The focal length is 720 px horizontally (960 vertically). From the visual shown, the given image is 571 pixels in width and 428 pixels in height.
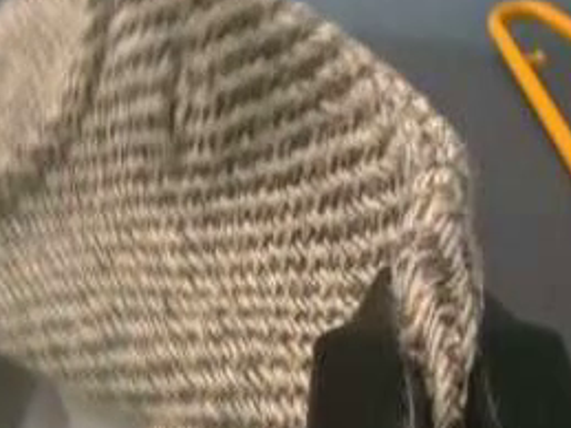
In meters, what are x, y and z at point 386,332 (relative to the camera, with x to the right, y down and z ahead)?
(0.017, 0.015, 0.120)

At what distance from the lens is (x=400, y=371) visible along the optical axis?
0.111 metres

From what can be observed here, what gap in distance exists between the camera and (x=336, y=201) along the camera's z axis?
15.3 cm

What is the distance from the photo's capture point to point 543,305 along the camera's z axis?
1.059ft

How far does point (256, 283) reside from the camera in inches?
6.40

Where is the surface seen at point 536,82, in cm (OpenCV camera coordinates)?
(15.8, -6.2, 44.6)

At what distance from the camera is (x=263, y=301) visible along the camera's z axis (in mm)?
161

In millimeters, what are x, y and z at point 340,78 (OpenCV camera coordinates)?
(12, -21, 154)

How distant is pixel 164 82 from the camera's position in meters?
0.171

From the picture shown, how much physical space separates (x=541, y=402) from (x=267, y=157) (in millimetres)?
80

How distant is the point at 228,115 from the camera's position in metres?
0.166

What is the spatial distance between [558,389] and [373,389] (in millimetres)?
28

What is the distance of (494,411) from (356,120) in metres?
0.065

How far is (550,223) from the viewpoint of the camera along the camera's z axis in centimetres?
36.5

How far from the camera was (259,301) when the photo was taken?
162 millimetres
